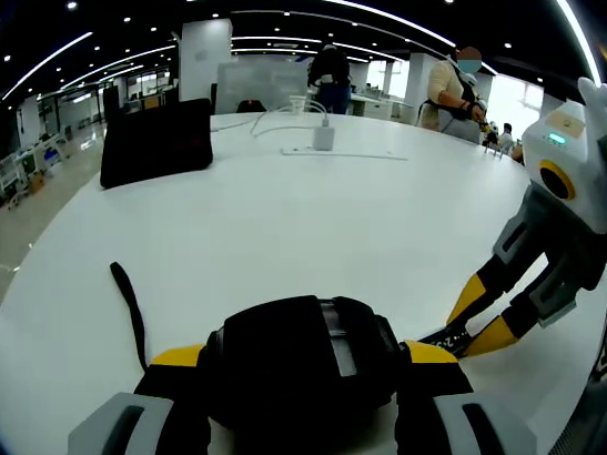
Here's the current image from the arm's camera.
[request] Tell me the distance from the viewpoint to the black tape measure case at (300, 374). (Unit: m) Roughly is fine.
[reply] Roughly 0.06 meters.
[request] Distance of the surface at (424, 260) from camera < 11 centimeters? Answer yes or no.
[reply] no
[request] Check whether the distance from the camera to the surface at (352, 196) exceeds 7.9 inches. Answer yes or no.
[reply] yes
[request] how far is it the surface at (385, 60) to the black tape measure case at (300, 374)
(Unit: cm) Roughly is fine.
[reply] Just about 741 centimeters.
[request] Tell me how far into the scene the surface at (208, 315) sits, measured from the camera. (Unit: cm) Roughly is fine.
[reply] The camera is 17 centimeters from the surface at (208, 315).
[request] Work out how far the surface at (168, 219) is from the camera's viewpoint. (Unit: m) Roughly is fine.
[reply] 0.27 meters from the camera.
